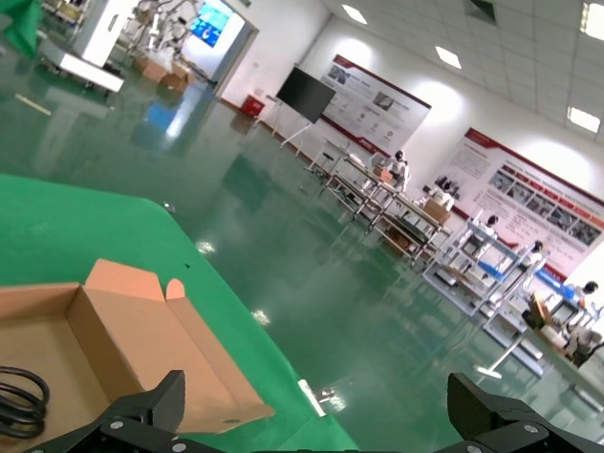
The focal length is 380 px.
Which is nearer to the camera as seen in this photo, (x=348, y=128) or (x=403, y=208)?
(x=403, y=208)

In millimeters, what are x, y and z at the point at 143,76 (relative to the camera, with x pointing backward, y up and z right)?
(-6091, 2440, -2579)

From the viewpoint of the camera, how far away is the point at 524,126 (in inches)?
209.03

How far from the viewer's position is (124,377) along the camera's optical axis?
437mm

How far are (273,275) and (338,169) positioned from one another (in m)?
3.780

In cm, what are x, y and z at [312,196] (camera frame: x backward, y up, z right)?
(-516.9, 41.4, 15.2)

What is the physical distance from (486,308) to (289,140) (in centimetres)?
404.4

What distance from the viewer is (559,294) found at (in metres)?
4.128

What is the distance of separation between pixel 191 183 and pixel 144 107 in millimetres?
2022

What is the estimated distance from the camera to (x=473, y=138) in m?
5.506

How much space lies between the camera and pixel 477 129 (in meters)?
5.552

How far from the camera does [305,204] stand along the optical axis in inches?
181.17

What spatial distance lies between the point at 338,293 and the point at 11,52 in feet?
13.649

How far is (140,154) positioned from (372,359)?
2579mm

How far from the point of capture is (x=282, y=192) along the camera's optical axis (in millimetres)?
4531

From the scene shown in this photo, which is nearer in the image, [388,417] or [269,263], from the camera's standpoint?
[388,417]

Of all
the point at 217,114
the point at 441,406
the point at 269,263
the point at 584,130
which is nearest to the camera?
the point at 441,406

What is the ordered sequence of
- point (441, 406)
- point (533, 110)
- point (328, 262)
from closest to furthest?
1. point (441, 406)
2. point (328, 262)
3. point (533, 110)

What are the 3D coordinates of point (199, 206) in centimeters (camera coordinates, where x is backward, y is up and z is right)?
(-298.8, 15.6, -81.7)

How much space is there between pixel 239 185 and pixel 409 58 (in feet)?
13.666

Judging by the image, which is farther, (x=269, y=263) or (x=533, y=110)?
(x=533, y=110)

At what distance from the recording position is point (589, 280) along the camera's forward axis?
172.45 inches

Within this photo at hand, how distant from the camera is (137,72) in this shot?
606.9cm
